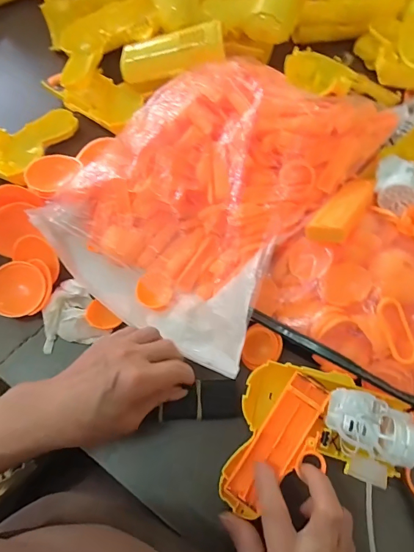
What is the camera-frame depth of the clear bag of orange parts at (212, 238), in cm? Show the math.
Edges: (276, 70), (116, 316)
True size across the line of sight ≈ 29.1 cm
Size in pixels = √((276 − 116)² + (316 − 70)²) = 293 px
Focal length ≈ 380 px
Distance = focal length × true size / size in pixels = 380 × 29.1 / 293 = 37.7 cm
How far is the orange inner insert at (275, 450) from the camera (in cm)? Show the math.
Edges: (328, 392), (237, 514)
True size across the line of sight ≈ 12.4 cm
Size in pixels = √((328 − 237)² + (514 − 392)²) = 152 px
Distance = focal length × true size / size in pixels = 380 × 12.4 / 152 = 31.0 cm
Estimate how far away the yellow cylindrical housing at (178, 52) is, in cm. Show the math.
Edges: (120, 69), (223, 40)
True size across the line of sight ≈ 12.8 cm
Size in pixels = √((223 − 120)² + (69 − 40)²) = 107 px
Distance = focal length × true size / size in pixels = 380 × 12.8 / 107 = 45.5 cm
